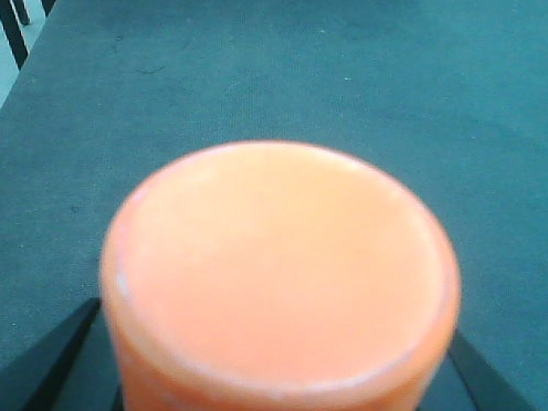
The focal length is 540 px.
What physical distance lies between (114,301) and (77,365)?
2.5 centimetres

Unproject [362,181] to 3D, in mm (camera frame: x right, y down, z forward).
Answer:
(15, -4, 94)

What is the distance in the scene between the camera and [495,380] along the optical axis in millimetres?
92

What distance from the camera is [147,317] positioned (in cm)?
7.2

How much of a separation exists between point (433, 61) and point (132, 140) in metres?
0.406

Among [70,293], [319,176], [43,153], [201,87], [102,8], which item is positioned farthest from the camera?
[102,8]

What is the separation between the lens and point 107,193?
53.7 centimetres

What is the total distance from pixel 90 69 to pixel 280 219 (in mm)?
672

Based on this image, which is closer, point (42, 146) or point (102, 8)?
point (42, 146)

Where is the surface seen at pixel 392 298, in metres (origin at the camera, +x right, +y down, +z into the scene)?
(0.016, 0.013, 0.077)

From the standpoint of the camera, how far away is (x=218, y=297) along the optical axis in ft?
0.245

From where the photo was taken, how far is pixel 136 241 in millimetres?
81

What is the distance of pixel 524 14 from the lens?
0.806 meters

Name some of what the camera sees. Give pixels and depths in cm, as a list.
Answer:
- wide orange cylinder (281, 266): 8.0 cm

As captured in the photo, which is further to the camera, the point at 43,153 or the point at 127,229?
the point at 43,153

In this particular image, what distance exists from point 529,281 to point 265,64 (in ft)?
1.327

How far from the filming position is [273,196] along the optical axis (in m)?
0.091

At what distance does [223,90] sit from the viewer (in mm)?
663
